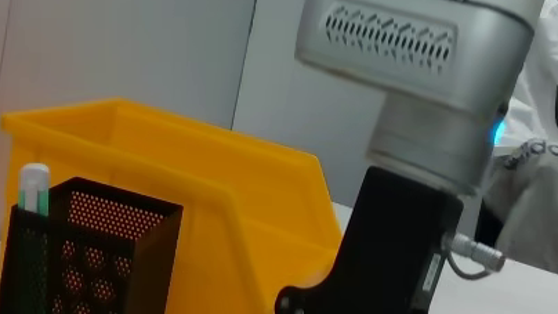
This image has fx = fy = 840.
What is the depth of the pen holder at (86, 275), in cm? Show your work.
Real size ≈ 9.4 cm
Edge pixels: (2, 265), (167, 295)
Size in the image = sqrt((167 - 2)^2 + (295 - 265)^2) = 168 px
Depth = focal length * real size / size in the image = 840 * 9.4 / 168 = 47.0 cm
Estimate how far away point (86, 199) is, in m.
0.499
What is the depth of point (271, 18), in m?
1.046
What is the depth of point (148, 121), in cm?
67.1
